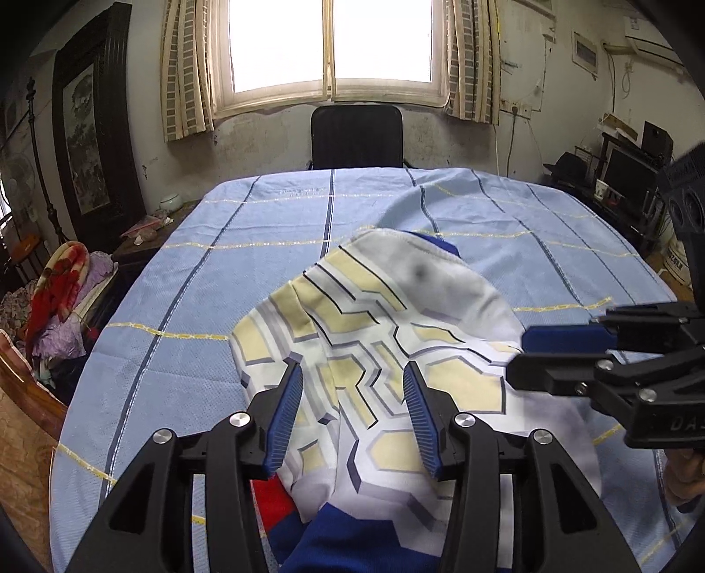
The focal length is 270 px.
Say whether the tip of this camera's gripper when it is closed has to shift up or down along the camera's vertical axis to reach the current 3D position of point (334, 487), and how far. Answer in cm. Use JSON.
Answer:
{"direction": "down", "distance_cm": 4.8}

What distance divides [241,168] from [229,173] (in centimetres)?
6.9

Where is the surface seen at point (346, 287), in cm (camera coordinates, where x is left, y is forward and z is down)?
(0.4, 16.1, -0.8)

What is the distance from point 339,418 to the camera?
13.2cm

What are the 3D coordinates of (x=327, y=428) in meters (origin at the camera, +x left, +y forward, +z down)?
(0.013, 0.127, 0.065)

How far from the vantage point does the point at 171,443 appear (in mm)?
60

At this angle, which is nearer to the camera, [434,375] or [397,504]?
[397,504]

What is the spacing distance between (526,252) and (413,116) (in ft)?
3.717

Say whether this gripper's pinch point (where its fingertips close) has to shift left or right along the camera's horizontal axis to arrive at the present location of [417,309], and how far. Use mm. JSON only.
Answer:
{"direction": "right", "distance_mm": 40}

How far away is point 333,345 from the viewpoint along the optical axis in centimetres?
15.8

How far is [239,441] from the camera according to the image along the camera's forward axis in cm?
6.8

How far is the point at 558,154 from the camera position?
1.129 metres

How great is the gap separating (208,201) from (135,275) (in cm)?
90.8

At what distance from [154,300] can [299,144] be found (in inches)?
45.75

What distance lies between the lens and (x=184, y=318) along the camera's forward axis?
242 mm

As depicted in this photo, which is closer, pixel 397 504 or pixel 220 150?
pixel 397 504

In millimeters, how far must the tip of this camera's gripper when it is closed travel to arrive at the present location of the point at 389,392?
25

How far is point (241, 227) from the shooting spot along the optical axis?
381 millimetres

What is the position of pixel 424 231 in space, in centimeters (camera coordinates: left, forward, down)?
(-9.9, 36.3, -9.6)

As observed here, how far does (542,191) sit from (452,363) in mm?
677

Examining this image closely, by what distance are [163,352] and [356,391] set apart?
0.193 metres

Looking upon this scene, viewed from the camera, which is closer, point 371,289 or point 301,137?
point 371,289

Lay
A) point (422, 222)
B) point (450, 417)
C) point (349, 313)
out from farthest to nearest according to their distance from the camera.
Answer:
1. point (422, 222)
2. point (349, 313)
3. point (450, 417)

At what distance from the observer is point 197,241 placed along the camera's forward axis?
0.351 metres

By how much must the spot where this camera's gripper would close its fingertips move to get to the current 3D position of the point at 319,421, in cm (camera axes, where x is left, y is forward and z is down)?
(1.7, -0.1, 2.8)

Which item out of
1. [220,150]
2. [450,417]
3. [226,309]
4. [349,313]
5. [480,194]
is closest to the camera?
[450,417]

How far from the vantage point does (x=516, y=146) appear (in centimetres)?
114.3
